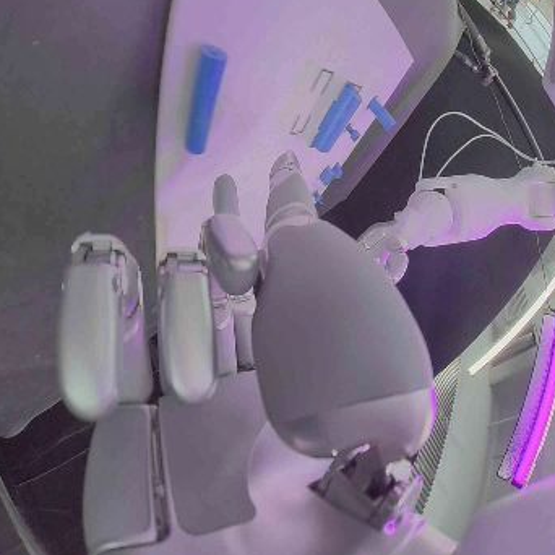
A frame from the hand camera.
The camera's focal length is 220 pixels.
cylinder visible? yes
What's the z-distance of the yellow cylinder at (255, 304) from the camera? I don't see any yellow cylinder in this image.
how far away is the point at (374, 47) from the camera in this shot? 15.9 cm
